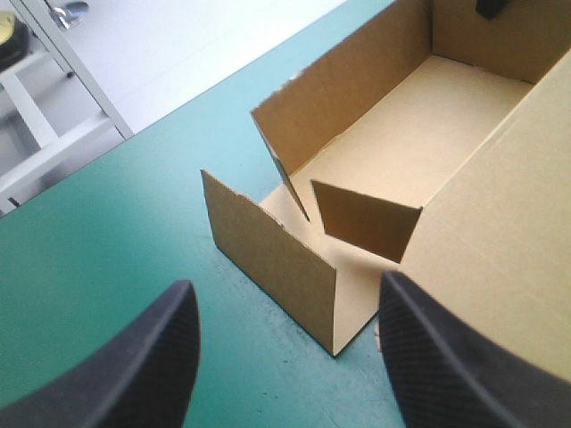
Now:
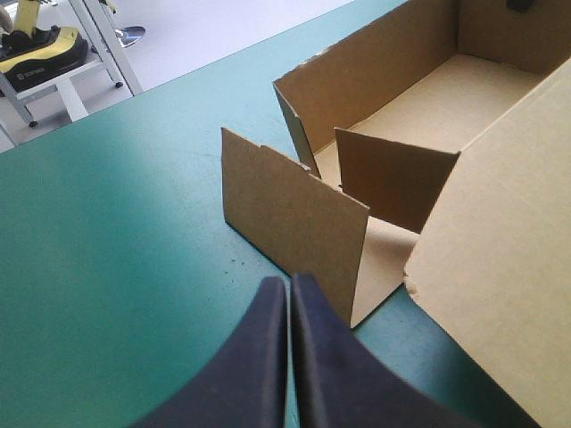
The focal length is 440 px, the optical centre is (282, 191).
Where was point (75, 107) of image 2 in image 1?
[26, 108]
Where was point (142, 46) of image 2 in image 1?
[89, 27]
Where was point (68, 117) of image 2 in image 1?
[21, 119]
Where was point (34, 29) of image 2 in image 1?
out of view
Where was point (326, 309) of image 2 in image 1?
on the gripper
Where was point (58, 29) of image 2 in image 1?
out of view
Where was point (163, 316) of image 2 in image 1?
out of view
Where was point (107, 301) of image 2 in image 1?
out of view
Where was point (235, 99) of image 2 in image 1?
[225, 154]
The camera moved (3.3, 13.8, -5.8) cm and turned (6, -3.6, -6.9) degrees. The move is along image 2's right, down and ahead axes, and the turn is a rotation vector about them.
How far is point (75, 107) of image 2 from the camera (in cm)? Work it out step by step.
In image 1: (26, 108)
Lens distortion: small
With the camera's turn undone = (26, 108) rotated by (-6, 3.6, 6.9) degrees = (74, 130)
Parallax in y = 130 - 107 = 23 px
Pixels from centre = 130 - 191 = -61 px
Depth = (focal length * move down - pixels from centre * move ahead) / parallax = (440 * 13.8 - (-61) * (-5.8)) / 23 = (6072 - 353.8) / 23 = 5718.2 / 23 = 248.6 cm
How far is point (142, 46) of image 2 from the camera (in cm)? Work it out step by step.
In image 1: (89, 27)
Lens distortion: small
With the camera's turn undone = (89, 27) rotated by (-6, 3.6, 6.9) degrees = (144, 62)
Parallax in y = 62 - 46 = 16 px
Pixels from centre = 62 - 191 = -129 px
Depth = (focal length * move down - pixels from centre * move ahead) / parallax = (440 * 13.8 - (-129) * (-5.8)) / 16 = (6072 - 748.2) / 16 = 5323.8 / 16 = 332.7 cm
